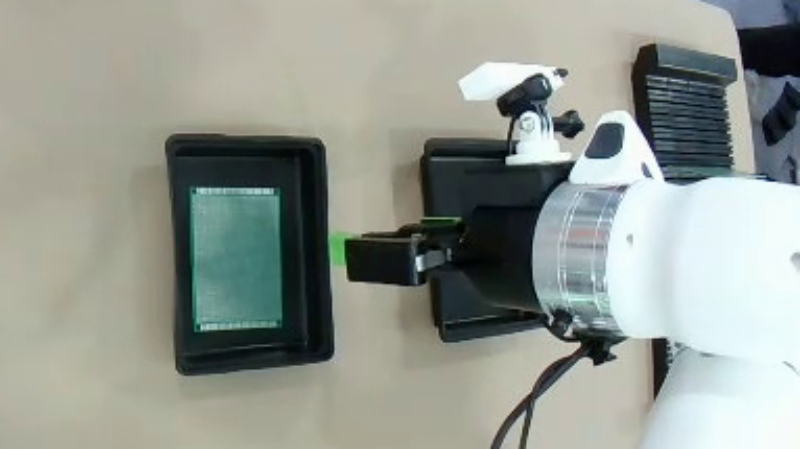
Length of the black tray @ x=241, y=191?
Options: 11.8cm | 30.9cm | 19.1cm
19.1cm
